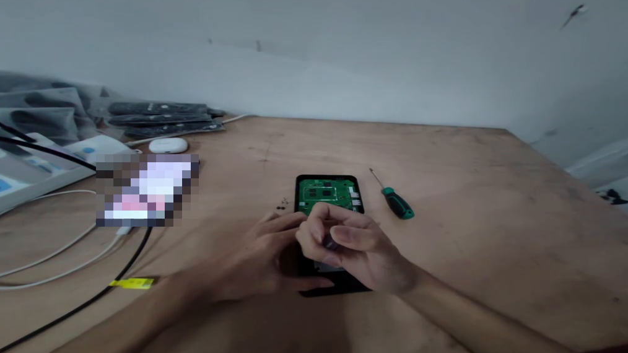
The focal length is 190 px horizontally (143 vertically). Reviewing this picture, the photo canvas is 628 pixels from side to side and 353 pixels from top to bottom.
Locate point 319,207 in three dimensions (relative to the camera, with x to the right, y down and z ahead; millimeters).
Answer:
(6, 41, 191)

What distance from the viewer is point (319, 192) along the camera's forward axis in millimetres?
338

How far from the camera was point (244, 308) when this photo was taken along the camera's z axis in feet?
0.70

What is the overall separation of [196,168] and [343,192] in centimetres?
28.1

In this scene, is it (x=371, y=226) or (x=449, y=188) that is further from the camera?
(x=449, y=188)

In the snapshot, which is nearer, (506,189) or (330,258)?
(330,258)

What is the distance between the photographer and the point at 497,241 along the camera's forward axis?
285mm

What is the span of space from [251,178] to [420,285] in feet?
1.05

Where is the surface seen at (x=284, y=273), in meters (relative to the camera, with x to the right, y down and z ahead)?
(-0.034, 0.146, 0.215)

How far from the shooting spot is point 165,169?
0.35m

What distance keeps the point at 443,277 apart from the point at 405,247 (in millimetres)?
67

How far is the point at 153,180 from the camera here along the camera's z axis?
339 millimetres

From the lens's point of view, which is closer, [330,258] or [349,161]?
[330,258]

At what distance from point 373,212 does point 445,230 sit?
0.13 meters

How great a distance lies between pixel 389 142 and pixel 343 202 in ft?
0.89

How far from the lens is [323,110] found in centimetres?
51.6

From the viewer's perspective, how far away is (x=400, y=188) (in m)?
0.37

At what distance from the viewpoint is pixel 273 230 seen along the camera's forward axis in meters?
0.22

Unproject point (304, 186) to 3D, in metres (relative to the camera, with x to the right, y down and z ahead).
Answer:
(-0.015, 0.025, 0.344)

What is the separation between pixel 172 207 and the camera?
36.2 cm

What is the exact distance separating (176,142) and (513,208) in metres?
0.67
